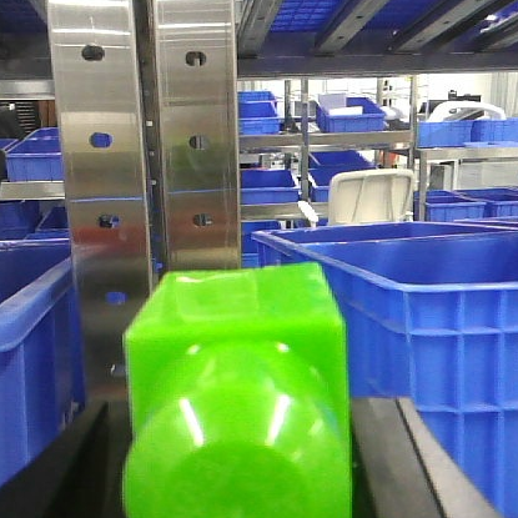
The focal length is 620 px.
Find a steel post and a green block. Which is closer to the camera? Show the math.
Steel post: pixel (185, 180), depth ≈ 35.8 cm
Green block: pixel (237, 355), depth ≈ 8.8 cm
Comparison: 8.8 < 35.8
Answer: green block
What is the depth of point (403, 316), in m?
0.370
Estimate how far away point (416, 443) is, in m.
0.092
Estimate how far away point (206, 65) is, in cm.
34.4
